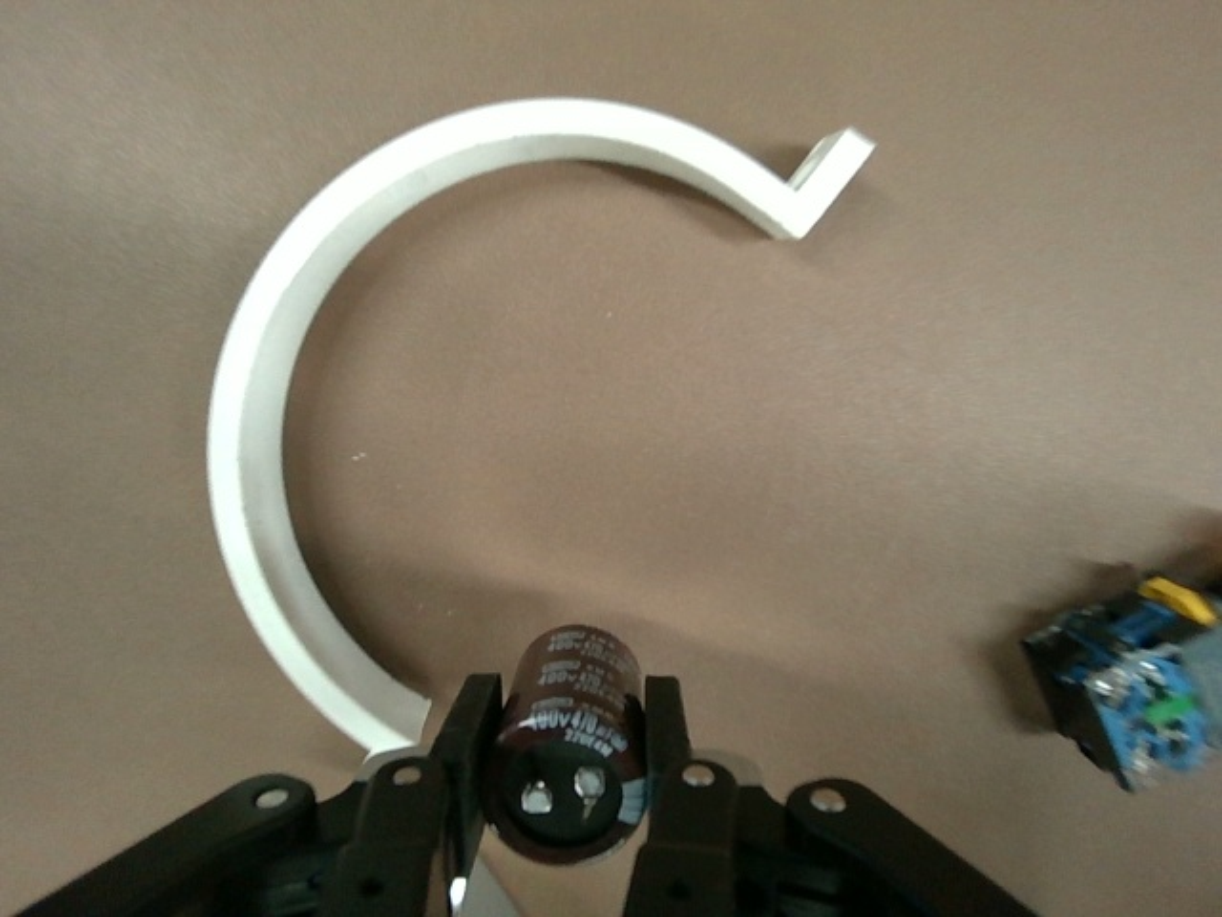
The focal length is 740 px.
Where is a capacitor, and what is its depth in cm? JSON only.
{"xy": [566, 763], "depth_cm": 12.9}
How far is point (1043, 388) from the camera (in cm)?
19.5
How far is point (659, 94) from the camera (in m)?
0.178
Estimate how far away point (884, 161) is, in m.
0.183
